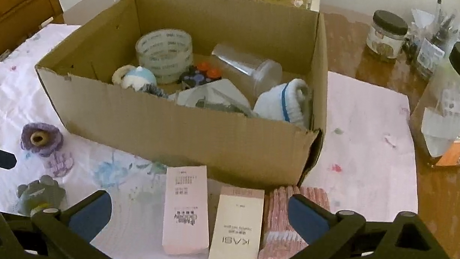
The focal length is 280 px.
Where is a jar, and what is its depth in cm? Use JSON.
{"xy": [388, 31], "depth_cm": 38.4}
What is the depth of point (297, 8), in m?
0.324
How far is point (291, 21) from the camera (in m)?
0.339
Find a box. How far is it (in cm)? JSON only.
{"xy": [250, 153], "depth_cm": 22.3}
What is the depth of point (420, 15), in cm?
84.9
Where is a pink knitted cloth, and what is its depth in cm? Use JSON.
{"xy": [284, 243], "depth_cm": 20.5}
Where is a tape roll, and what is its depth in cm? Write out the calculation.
Location: (167, 46)
Edges: (138, 62), (192, 50)
Size in the image = sqrt((192 - 138)**2 + (62 - 50)**2) = 55 px
True size ~ 7.6 cm
Distance from the camera = focal length * true size / size in the image = 280 * 7.6 / 55 = 38.7 cm
